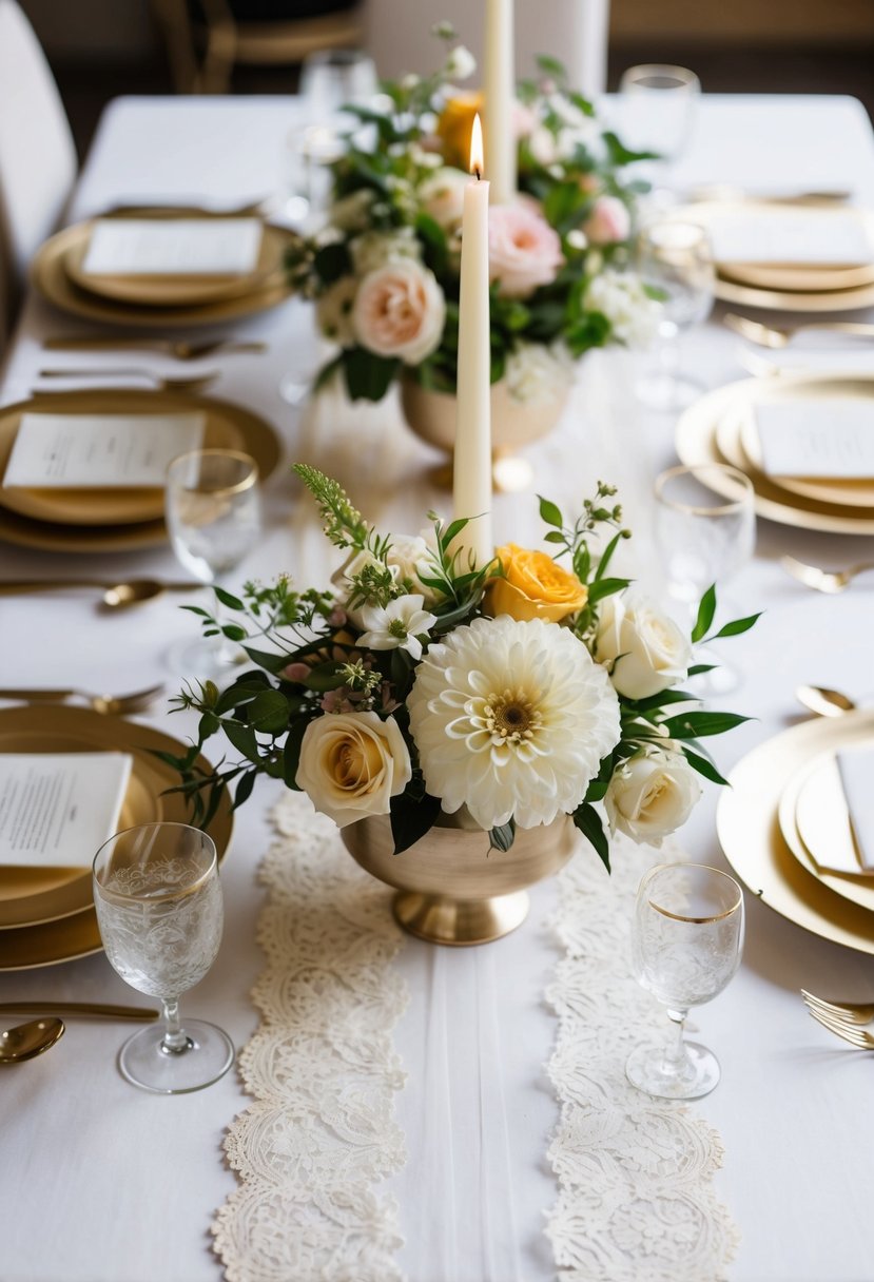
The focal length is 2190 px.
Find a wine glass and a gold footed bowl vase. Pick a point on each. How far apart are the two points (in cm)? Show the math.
Wine glass: at (162, 947), depth ≈ 136.0 cm
Gold footed bowl vase: at (460, 873), depth ≈ 143.1 cm
Difference in the image plane ≈ 18.9 cm
Depth difference = 143.1 − 136.0 = 7.1 cm
Distance = √(difference in the image plane² + depth difference²) = √(18.9² + 7.1²) = 20.2 cm
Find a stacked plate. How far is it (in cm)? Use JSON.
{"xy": [164, 268], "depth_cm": 222.9}
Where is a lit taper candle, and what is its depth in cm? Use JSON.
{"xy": [476, 369], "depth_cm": 136.3}
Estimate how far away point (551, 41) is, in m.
2.716
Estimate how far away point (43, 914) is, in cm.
147.4
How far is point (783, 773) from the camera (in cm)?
158.4
